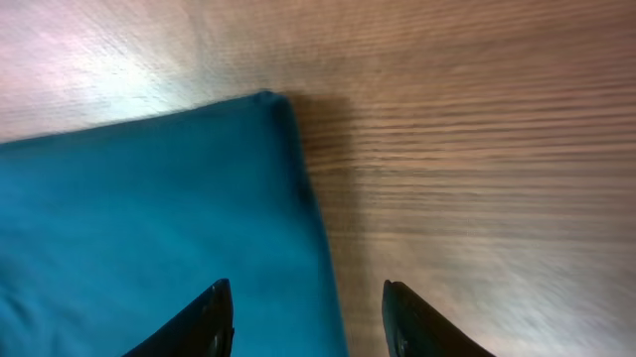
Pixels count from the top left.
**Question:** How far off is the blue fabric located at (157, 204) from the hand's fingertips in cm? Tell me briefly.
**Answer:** Around 11.8 centimeters to the blue fabric located at (157, 204).

